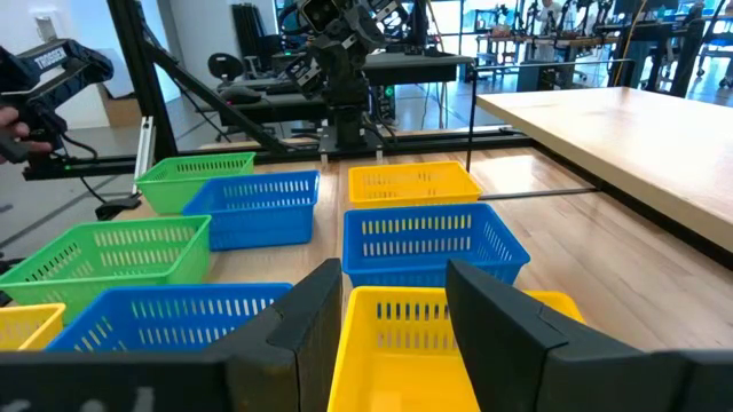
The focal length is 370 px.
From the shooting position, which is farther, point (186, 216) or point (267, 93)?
point (267, 93)

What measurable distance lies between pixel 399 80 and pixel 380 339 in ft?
3.011

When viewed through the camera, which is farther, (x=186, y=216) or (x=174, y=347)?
(x=186, y=216)

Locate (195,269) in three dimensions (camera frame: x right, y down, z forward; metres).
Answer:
(-0.172, 0.062, 0.376)

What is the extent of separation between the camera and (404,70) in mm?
1055

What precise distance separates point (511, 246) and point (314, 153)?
492 millimetres

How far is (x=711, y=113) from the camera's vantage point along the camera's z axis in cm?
33.2

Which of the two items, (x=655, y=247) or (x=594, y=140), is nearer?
(x=594, y=140)

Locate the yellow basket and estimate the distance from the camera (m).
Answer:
(414, 342), 0.282 m

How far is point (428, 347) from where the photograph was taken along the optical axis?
28.1 cm

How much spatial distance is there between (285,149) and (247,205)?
249mm

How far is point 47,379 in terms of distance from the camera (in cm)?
3.5

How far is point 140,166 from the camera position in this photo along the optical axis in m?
0.648

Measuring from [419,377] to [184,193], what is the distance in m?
0.417

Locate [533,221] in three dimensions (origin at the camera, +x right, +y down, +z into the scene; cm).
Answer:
(21.2, 1.6, 47.1)

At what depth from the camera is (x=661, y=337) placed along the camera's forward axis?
29.1cm

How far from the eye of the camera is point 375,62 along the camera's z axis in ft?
3.496

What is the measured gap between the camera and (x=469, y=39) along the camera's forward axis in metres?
3.379
